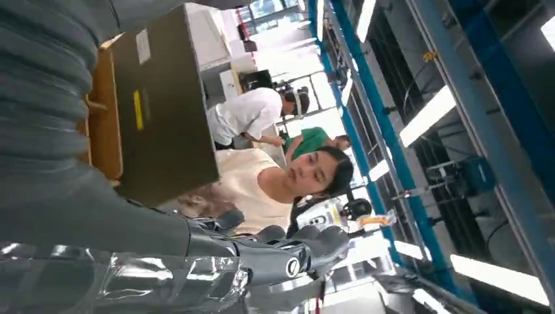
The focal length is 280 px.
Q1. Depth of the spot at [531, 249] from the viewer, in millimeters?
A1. 2023 mm

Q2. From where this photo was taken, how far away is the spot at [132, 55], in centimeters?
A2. 53.4 cm

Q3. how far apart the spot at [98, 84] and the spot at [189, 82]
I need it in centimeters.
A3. 12.8 cm

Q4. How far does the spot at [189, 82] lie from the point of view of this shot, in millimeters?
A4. 457 mm

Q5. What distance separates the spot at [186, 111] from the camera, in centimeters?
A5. 45.2 cm

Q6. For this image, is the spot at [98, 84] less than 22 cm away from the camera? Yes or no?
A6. no

